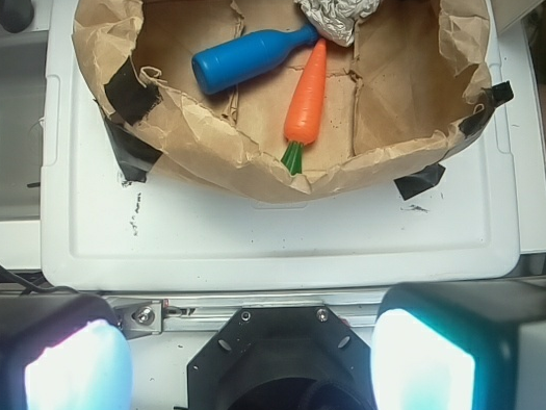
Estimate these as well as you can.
The distance between the lens and the spot at column 465, row 212 is thirty centimetres.
Measured from the camera, the spot at column 464, row 159 is thirty centimetres away.
The spot at column 183, row 8 has a depth from the camera of twenty-nine centimetres.
Seen from the camera, the spot at column 240, row 52 lies at a depth of twenty-six centimetres.
